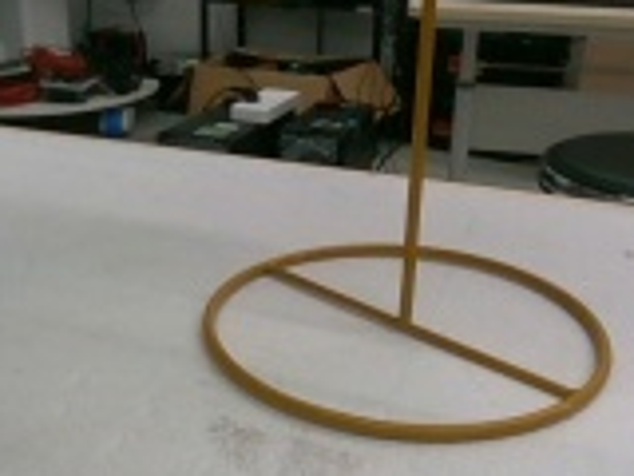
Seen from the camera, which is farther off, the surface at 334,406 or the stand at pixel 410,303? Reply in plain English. Of the surface at 334,406 and the stand at pixel 410,303, the more remote from the camera is the stand at pixel 410,303.
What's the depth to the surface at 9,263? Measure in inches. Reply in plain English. The surface at 9,263 is at a depth of 15.5 inches.
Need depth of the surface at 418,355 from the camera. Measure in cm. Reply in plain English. The surface at 418,355 sits 32.9 centimetres from the camera.
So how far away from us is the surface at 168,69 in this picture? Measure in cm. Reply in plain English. The camera sees the surface at 168,69 at a depth of 339.8 centimetres.
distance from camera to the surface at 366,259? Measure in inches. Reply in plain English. From where the picture was taken, the surface at 366,259 is about 16.2 inches away.
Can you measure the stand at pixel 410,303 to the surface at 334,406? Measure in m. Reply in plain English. The stand at pixel 410,303 and the surface at 334,406 sit about 0.063 metres from each other.
